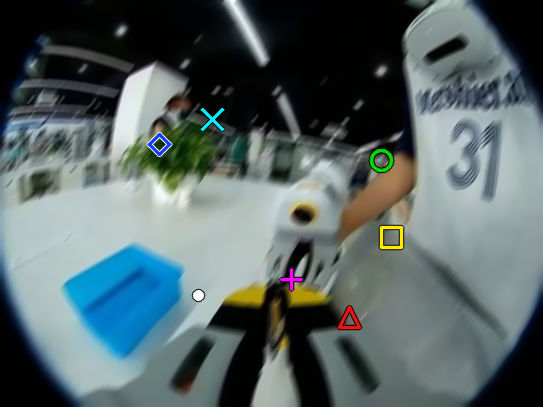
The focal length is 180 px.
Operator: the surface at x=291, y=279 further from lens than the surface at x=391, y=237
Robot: no
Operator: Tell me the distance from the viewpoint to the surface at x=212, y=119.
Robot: approximately 4466 millimetres
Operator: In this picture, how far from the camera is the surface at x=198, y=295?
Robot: approximately 244 millimetres
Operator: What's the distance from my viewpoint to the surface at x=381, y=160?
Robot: approximately 5273 millimetres
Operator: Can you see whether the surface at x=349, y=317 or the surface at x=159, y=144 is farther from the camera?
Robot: the surface at x=159, y=144
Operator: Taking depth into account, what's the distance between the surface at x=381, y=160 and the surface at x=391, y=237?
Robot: approximately 6297 millimetres
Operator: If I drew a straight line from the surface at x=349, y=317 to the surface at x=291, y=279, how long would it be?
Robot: approximately 147 millimetres
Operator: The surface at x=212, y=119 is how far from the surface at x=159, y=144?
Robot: approximately 4715 millimetres
